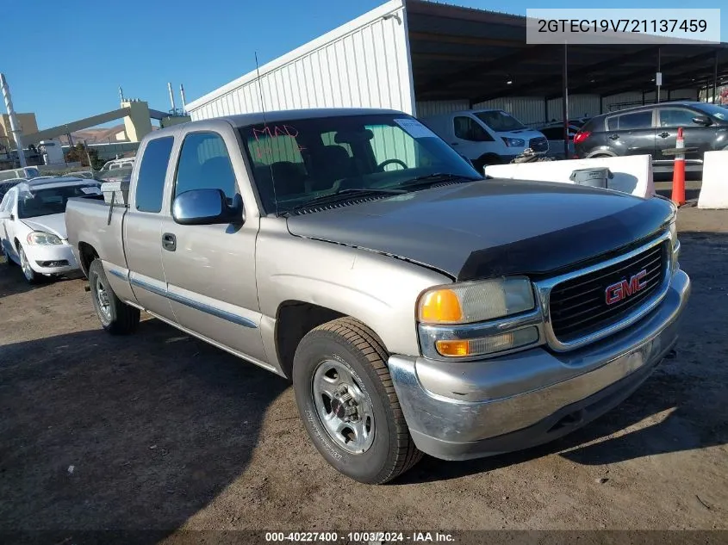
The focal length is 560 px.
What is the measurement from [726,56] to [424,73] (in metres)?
18.6

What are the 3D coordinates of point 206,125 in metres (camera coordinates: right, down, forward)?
(-1.04, -0.97, 3.67)

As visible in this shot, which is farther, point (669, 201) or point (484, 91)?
point (484, 91)

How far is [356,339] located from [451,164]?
1858 millimetres

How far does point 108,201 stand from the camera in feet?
16.4

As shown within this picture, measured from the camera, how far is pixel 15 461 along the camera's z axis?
3350 millimetres

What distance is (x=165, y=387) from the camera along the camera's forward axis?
4.23 metres

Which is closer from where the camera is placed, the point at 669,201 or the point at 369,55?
the point at 669,201

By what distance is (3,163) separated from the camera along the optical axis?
169ft

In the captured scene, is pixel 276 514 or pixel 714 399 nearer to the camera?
pixel 276 514

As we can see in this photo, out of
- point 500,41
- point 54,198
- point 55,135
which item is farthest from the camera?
point 55,135

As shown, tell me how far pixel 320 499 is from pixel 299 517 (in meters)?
0.14

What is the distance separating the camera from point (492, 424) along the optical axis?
215 centimetres

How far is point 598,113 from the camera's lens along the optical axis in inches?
1564

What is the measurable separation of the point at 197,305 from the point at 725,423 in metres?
3.14

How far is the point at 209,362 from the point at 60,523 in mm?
1973

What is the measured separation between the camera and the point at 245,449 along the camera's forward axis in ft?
10.6

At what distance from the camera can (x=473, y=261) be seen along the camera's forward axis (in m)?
2.14

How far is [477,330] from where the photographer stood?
2.13m

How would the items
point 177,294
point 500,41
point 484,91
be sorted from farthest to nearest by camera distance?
point 484,91 > point 500,41 > point 177,294

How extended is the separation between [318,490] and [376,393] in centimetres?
72

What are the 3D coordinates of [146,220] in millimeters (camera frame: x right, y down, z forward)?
(-1605, -382, 4137)

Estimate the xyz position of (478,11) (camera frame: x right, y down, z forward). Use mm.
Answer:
(2688, -6123, 13125)
